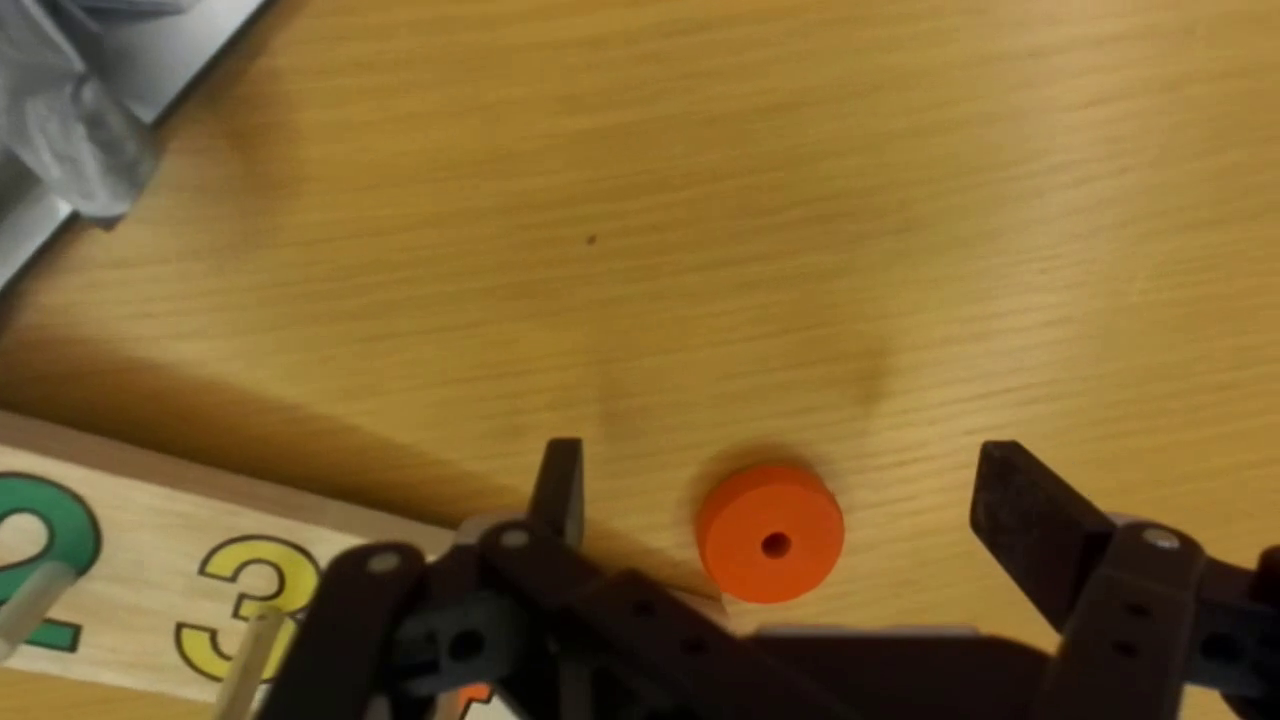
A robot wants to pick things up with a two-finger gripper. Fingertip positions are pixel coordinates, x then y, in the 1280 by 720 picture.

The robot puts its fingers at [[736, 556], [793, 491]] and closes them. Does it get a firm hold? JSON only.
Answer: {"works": false, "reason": "too_narrow"}

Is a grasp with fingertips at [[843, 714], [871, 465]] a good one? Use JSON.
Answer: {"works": false, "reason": "slips"}

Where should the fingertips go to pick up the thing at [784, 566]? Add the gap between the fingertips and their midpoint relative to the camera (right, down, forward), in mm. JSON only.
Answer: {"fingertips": [[660, 570], [871, 480]], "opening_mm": 59, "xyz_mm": [31, 42, 189]}

